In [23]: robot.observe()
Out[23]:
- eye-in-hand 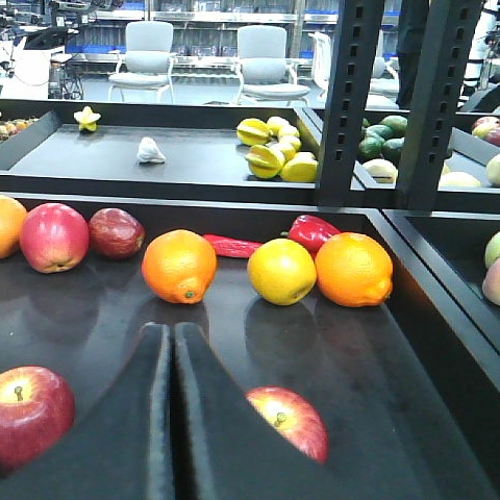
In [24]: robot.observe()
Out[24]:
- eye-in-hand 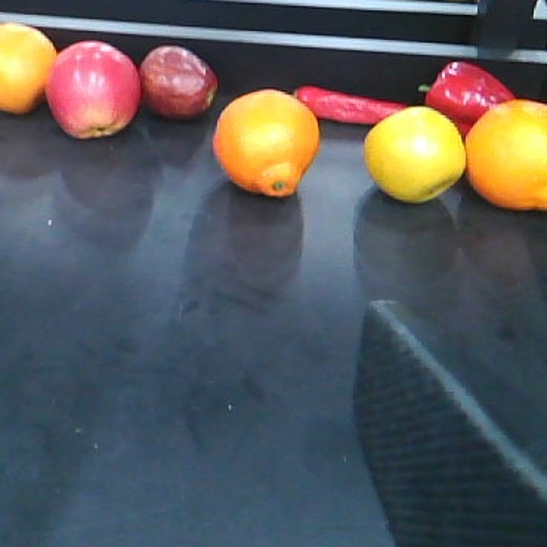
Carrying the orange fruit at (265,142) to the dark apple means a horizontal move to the left in the frame.
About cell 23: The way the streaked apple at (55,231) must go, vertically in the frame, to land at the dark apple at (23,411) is down.
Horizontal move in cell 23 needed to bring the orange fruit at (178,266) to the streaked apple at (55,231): left.
